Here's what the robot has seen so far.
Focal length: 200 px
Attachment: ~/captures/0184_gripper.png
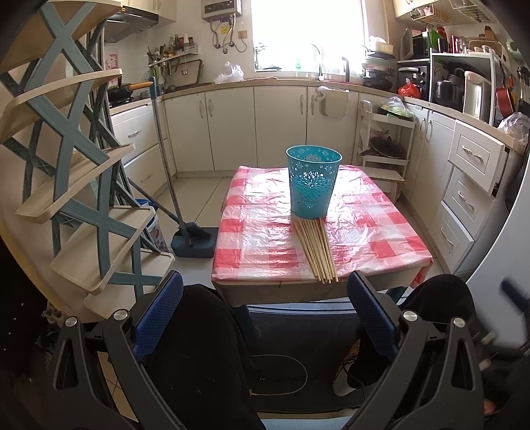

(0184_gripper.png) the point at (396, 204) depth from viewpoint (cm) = 133
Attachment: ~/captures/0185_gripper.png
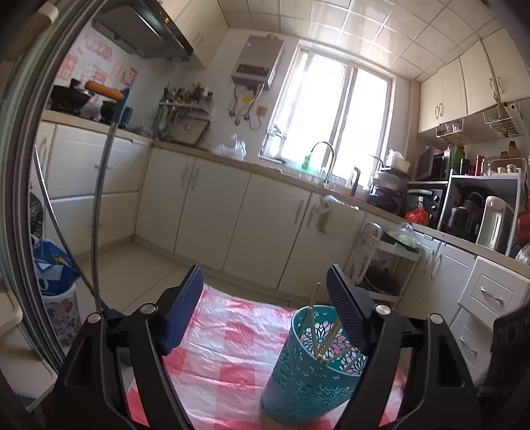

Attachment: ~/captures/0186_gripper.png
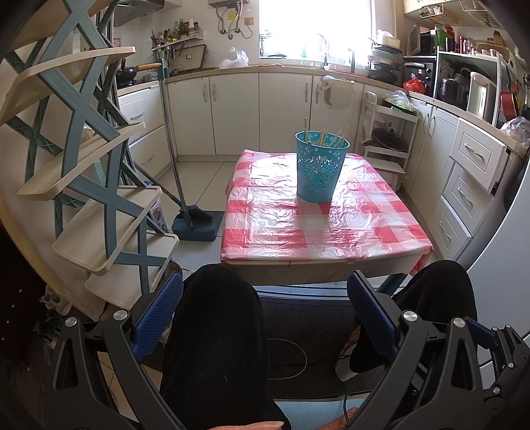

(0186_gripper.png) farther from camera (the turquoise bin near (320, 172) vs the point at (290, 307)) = point at (290, 307)
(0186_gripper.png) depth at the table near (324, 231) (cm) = 45
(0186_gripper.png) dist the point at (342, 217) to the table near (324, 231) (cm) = 8
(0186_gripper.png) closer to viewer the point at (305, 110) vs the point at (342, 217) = point at (342, 217)
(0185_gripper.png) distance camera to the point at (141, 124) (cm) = 163
